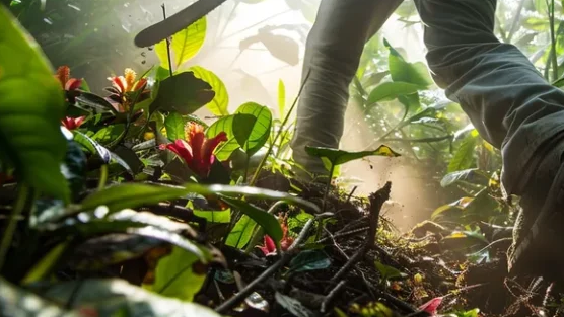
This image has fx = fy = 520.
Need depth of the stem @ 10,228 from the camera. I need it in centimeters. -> 43.6 cm
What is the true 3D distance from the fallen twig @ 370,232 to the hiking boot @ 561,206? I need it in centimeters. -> 51.4 cm
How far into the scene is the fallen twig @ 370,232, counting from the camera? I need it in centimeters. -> 75.3 cm
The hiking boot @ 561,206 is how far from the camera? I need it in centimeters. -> 106.4 cm
